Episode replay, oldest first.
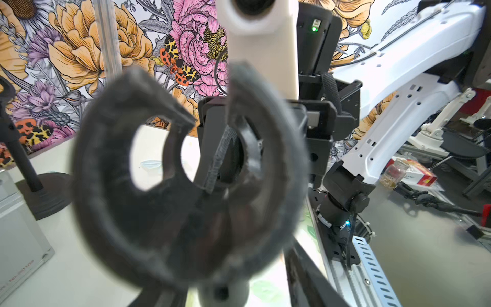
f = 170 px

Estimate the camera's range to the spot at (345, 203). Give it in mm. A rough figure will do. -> 357 millimeters.
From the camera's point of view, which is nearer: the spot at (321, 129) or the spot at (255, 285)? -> The spot at (321, 129).
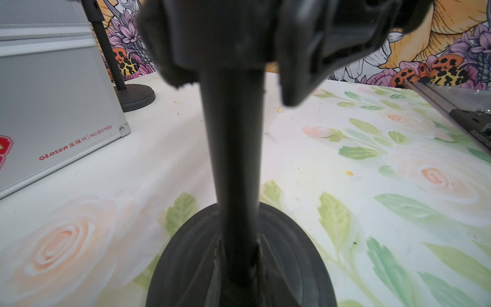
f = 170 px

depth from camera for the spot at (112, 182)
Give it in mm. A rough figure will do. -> 187 millimeters.
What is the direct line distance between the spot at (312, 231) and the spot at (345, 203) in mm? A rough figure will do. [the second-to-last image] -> 101 millimeters.
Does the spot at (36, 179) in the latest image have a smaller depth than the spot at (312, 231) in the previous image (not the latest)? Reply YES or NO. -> YES.
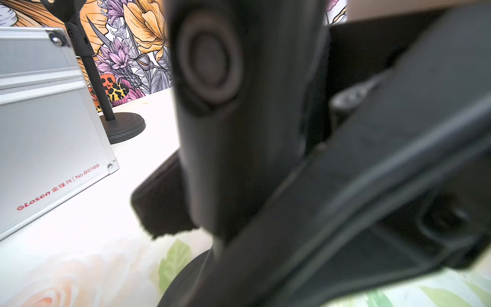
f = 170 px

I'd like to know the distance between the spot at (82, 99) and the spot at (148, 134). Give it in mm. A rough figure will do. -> 152 millimeters.
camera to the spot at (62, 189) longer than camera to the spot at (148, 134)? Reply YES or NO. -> NO.
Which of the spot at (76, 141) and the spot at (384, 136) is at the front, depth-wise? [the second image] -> The spot at (76, 141).
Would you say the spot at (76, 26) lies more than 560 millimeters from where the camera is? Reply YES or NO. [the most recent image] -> NO.
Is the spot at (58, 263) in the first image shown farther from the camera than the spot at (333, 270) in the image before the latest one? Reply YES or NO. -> YES.
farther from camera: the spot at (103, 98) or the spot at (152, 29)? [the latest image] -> The spot at (152, 29).
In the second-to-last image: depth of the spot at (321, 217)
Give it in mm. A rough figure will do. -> 155 millimeters.
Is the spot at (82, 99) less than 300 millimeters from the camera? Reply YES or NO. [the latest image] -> YES.
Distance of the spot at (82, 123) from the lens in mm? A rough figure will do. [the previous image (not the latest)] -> 204 millimeters.
